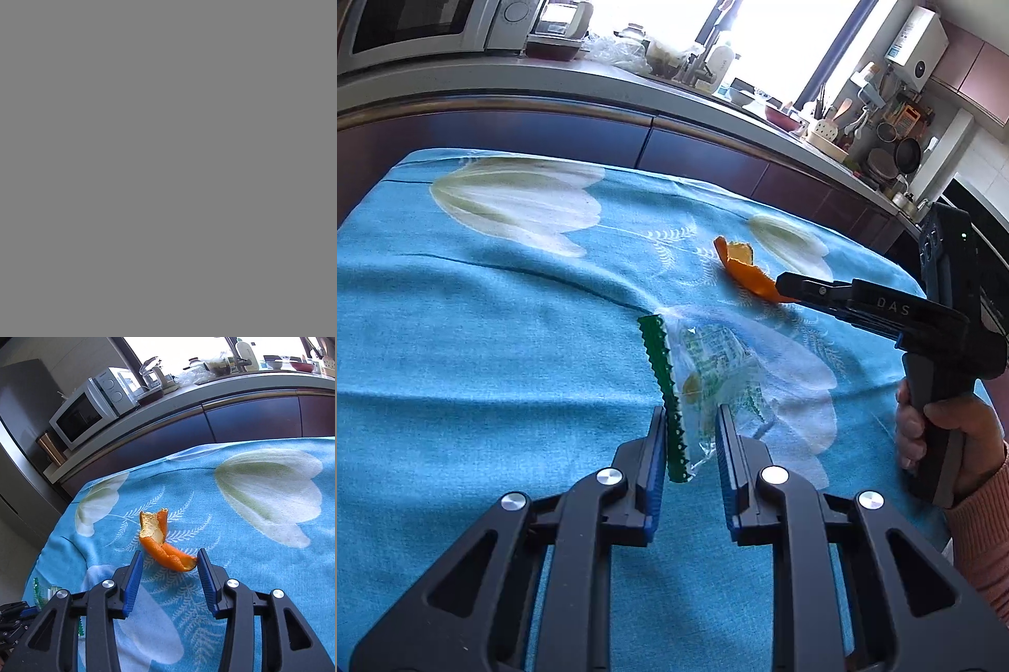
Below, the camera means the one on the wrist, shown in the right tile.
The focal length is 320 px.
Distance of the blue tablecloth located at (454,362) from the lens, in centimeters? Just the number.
12.4
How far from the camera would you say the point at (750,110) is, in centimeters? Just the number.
100.0
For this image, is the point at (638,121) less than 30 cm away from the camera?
Nope.
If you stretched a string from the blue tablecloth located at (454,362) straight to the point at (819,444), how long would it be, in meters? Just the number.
0.211
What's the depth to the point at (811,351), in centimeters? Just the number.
23.8
